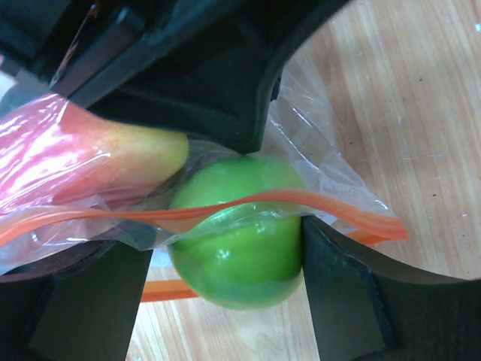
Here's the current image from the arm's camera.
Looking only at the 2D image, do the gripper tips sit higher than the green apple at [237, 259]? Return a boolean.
True
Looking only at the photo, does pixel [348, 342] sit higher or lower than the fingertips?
Lower
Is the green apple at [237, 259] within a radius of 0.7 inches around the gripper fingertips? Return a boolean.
False
